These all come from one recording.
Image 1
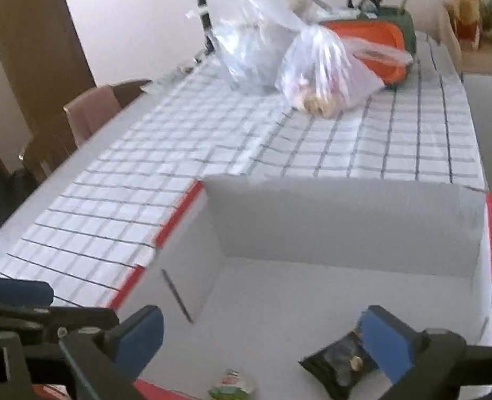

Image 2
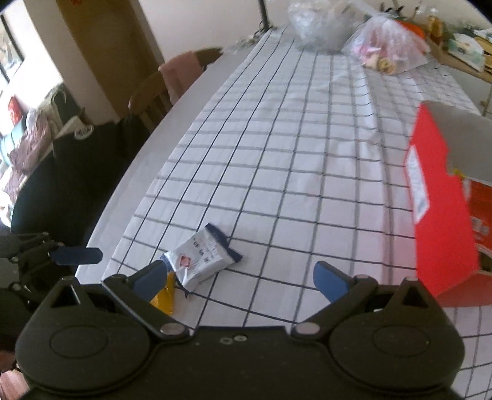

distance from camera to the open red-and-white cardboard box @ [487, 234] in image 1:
0.259m.
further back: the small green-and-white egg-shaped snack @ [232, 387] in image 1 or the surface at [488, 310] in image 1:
The small green-and-white egg-shaped snack @ [232, 387] in image 1.
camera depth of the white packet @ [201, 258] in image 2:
0.243m.
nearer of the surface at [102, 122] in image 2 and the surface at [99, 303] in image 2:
The surface at [99, 303] in image 2.
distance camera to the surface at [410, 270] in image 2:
0.191m.
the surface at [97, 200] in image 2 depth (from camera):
0.594m.
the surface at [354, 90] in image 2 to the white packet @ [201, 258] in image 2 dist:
0.433m.
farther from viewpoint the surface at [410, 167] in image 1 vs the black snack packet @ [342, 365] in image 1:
The surface at [410, 167] in image 1.
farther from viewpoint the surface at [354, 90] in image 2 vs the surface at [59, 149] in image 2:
The surface at [59, 149] in image 2.
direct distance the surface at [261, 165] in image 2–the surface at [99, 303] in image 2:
0.283m.
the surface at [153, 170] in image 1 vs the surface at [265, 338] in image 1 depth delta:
0.303m.
